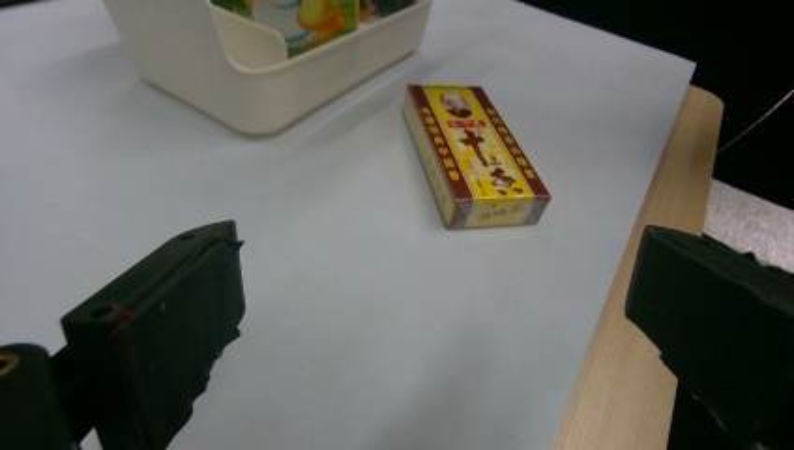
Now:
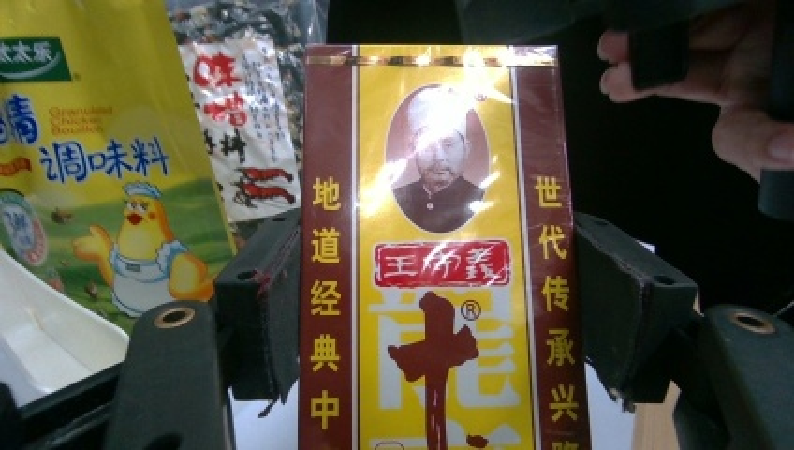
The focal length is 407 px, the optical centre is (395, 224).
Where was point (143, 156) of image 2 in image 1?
out of view
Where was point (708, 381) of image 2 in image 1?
on the gripper
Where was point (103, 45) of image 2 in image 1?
out of view
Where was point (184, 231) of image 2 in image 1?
out of view
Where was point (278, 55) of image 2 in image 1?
out of view
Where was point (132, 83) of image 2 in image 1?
out of view
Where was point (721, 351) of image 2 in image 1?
on the gripper
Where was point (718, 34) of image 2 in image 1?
out of view
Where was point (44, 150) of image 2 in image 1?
out of view
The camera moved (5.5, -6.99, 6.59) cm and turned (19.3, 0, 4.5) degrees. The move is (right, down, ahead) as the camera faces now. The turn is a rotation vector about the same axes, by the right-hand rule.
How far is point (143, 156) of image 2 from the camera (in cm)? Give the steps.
Same point in image 1: out of view, so can't triangulate
Depth by eye ≈ 19.9 cm
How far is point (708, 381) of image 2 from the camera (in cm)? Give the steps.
Same point in image 1: it moves with the camera, so can't triangulate
Depth by eye ≈ 5.5 cm
